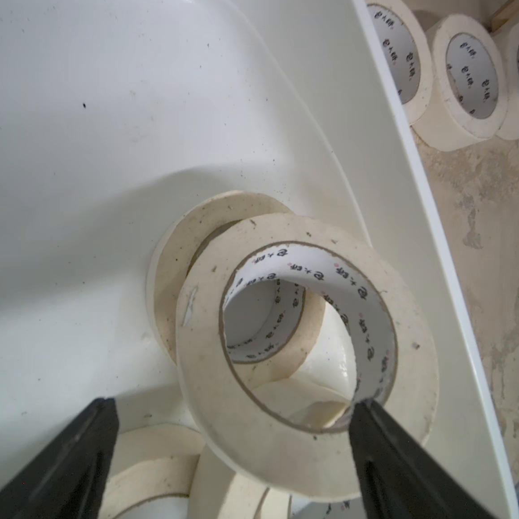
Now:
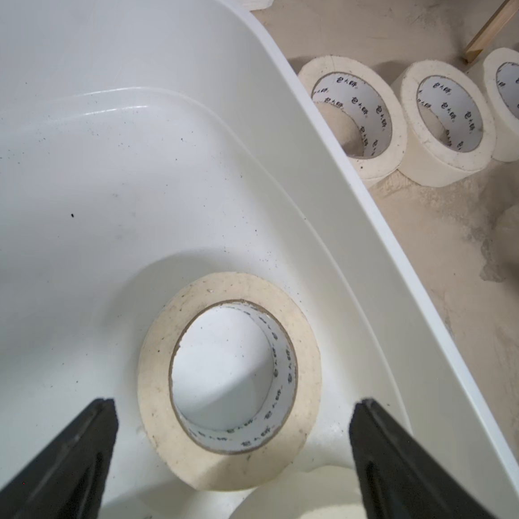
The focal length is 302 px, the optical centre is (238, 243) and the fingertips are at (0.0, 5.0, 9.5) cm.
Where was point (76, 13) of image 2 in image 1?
out of view
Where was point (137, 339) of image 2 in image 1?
[149, 250]
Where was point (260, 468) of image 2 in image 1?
[264, 375]
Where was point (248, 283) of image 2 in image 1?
[268, 206]
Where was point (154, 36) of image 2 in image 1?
out of view
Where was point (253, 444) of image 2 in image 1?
[258, 357]
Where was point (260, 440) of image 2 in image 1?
[265, 354]
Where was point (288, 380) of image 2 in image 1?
[292, 304]
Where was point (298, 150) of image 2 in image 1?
[343, 77]
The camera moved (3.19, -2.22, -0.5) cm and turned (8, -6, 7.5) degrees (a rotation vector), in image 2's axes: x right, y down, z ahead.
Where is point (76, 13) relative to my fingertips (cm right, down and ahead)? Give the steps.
Same point in image 1: out of view, so can't triangulate
Estimated depth ≈ 16.8 cm
Right of the camera ≈ -9.0 cm
Down from the camera ≈ -12.0 cm
Offset = (right, down, depth) - fingertips = (-9.0, -12.0, 16.8) - (0.0, 5.0, 9.5) = (-9.0, -17.0, 7.3) cm
Between the fingers? no
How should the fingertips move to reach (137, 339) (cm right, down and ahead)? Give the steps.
Same point in image 1: (149, 250)
Lens distortion: small
Without the rotation = (149, 250) rotated by (-8, 6, -7.5) degrees = (186, 301)
Parallax in x = 186 - 137 = 49 px
Pixels from centre = 186 - 238 = -52 px
Depth = (focal length · move right - pixels from centre · move ahead) / parallax = (302 · 3.19 - (-52) · (-0.5)) / 49 = (963.38 - 26) / 49 = 937.38 / 49 = 19.1 cm
Right of the camera ≈ -6.4 cm
Down from the camera ≈ 5.7 cm
Offset = (right, down, depth) - fingertips = (-6.4, 5.7, 19.1) - (0.0, 5.0, 9.5) = (-6.4, 0.7, 9.6) cm
Between the fingers? no
